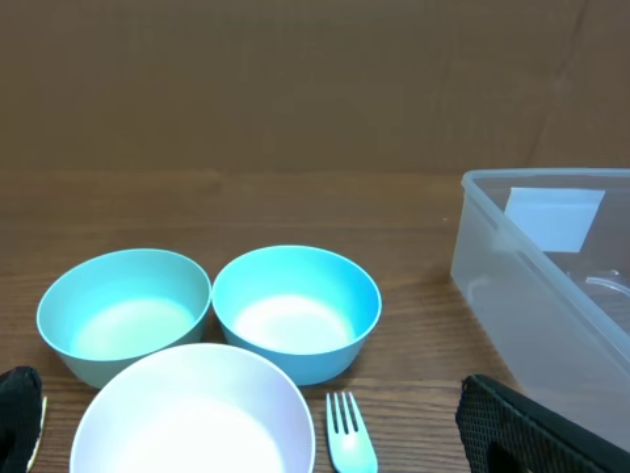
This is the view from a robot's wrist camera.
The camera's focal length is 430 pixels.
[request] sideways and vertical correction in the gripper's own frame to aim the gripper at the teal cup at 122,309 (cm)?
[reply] Aligning the claw with the teal cup at 122,309 in the gripper's frame takes 10.7 centimeters left and 13.5 centimeters down.
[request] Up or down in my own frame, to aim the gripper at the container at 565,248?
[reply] Go down.
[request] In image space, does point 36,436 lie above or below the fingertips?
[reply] Point 36,436 appears below the fingertips in the photo.
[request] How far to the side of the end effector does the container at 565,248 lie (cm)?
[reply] 28.3 centimeters right or so.
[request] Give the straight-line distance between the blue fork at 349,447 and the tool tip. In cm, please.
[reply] Close to 18.6 centimeters.
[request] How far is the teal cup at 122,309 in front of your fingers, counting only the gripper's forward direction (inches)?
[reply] That'd be 8.6 inches.
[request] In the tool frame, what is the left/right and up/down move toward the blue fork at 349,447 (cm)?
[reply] The gripper should go 5.7 centimeters right and 14.7 centimeters down.
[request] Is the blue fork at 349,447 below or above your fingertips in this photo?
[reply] The blue fork at 349,447 appears below the fingertips in the photo.
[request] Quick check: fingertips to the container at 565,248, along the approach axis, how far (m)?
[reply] Something like 0.270 meters.
